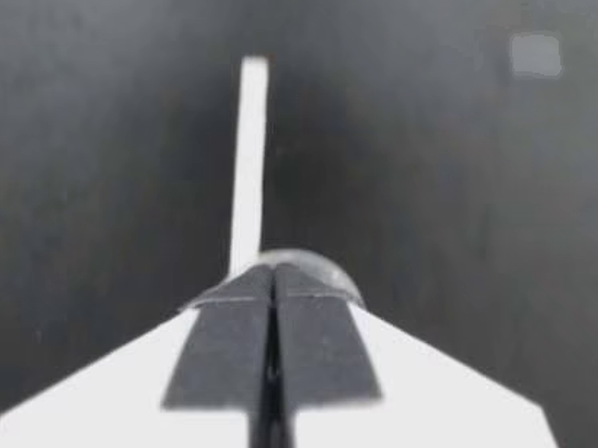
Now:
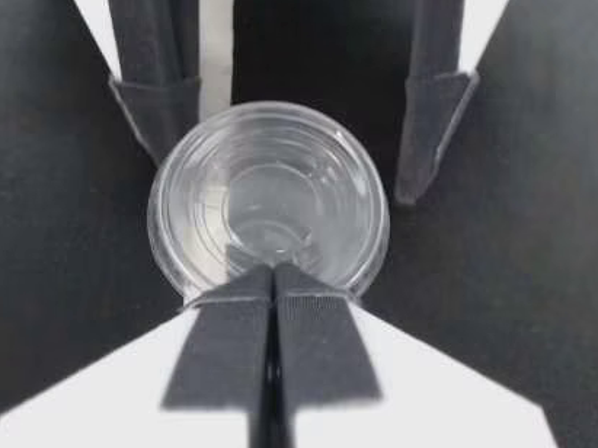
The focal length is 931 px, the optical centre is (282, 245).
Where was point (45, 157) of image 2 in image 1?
[130, 278]
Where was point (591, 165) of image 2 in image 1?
[514, 291]
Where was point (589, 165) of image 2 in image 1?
[513, 291]
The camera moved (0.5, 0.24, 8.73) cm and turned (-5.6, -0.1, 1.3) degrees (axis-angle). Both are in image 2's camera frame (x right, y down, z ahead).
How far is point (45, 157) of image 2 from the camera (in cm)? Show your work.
Match in image 1: (130, 278)
Lens distortion: small
Without the rotation = (130, 278) rotated by (5.6, 0.1, -1.3) degrees = (131, 190)
Shift in x = 131 - 45 = 86 px
Pixels from centre = 131 - 282 = -151 px
Depth = (focal length * move right - pixels from centre * move ahead) / shift = (931 * 0.5 - (-151) * 8.73) / 86 = (465.5 - (-1318.23)) / 86 = 1783.73 / 86 = 20.7 cm
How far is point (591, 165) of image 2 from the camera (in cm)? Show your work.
Match in image 1: (514, 291)
Lens distortion: small
Without the rotation = (514, 291) rotated by (5.6, 0.1, -1.3) degrees = (516, 195)
Shift in x = 516 - 591 = -75 px
Pixels from centre = 516 - 282 = 234 px
Depth = (focal length * move right - pixels from centre * move ahead) / shift = (931 * 0.5 - 234 * 8.73) / (-75) = (465.5 - 2042.82) / (-75) = -1577.32 / (-75) = 21.0 cm
